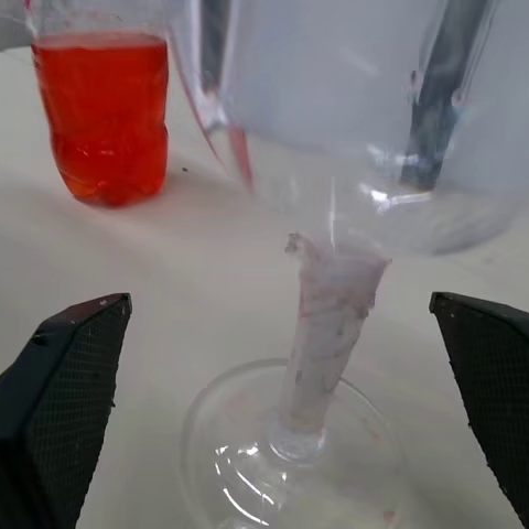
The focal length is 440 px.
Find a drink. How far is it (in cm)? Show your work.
Location: (101, 79)
Endpoints: (98, 33), (110, 206)
Size in pixels = sqrt((110 - 98)**2 + (206 - 33)**2) = 173 px
Real size ~ 8.9 cm
Distance = focal length * real size / size in pixels = 440 * 8.9 / 173 = 22.6 cm
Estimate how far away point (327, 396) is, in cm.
14.2
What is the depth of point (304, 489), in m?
0.13
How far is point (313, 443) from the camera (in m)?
0.14
